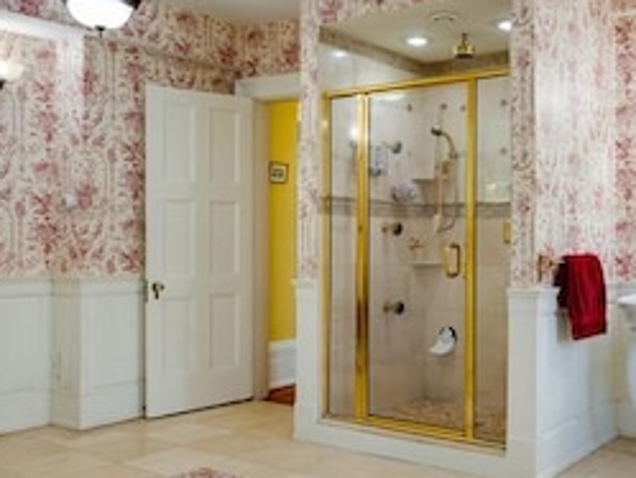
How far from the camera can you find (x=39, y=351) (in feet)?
16.8

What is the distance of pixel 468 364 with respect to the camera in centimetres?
418

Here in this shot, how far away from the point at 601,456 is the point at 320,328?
170 centimetres

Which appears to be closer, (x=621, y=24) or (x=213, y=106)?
(x=621, y=24)

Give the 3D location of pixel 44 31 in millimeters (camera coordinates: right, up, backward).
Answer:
(-1567, 1203, -5015)

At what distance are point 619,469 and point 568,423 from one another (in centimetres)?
34

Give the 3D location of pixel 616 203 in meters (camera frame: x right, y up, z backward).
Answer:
(1.74, 0.21, -4.33)

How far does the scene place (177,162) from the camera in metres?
5.34

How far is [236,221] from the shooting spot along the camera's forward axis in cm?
564

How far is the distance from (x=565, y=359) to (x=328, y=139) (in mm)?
1814

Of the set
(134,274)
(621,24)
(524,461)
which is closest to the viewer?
(524,461)

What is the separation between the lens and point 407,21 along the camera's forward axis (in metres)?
4.37

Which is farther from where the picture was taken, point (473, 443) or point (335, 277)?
point (335, 277)

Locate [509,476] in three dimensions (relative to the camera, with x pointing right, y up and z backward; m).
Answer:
(0.93, -1.15, -3.60)

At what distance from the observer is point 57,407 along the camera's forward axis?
5.11m

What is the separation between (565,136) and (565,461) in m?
1.65

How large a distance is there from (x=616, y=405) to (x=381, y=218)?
1.78 meters

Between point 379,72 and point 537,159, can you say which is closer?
point 537,159

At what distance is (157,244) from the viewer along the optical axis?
206 inches

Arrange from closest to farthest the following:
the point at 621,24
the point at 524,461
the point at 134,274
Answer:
the point at 524,461 → the point at 621,24 → the point at 134,274

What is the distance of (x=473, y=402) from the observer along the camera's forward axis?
4.09 meters

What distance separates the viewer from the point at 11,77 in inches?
198

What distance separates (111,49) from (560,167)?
115 inches
